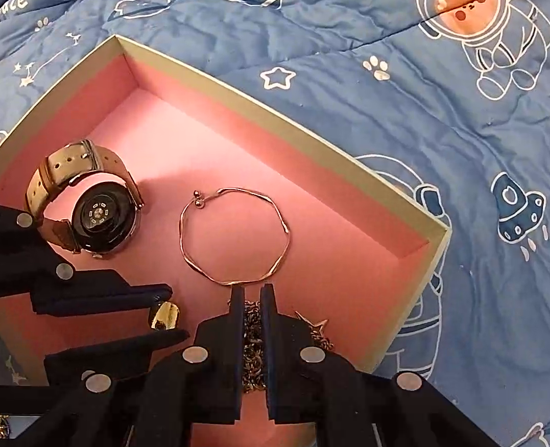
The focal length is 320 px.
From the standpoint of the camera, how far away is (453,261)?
15.0cm

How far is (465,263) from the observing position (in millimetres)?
149

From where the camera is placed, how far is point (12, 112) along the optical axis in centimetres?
17.1

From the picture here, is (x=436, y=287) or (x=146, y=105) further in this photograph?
(x=146, y=105)

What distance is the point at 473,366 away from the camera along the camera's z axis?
13.2 centimetres

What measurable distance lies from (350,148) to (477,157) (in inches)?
3.58

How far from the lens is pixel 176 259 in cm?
14.8

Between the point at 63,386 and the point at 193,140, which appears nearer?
the point at 63,386

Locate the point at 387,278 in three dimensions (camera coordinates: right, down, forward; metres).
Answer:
(0.056, 0.027, 0.147)

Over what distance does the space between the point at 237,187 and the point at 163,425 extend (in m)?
0.122

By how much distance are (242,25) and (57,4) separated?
214mm

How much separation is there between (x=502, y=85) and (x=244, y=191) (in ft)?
0.601

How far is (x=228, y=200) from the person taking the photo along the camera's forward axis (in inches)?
6.23

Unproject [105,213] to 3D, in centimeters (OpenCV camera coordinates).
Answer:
(-8.6, -0.5, 14.4)

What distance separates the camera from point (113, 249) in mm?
144

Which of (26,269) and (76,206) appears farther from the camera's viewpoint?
(76,206)

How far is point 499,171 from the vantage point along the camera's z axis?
0.550 ft

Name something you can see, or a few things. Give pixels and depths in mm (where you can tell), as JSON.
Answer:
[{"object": "thin bangle", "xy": [232, 234]}, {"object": "silver chain", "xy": [253, 342]}, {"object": "pink-lined box", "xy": [292, 127], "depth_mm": 121}, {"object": "beige strap", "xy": [68, 164], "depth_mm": 103}, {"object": "small gold ring", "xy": [165, 316]}]
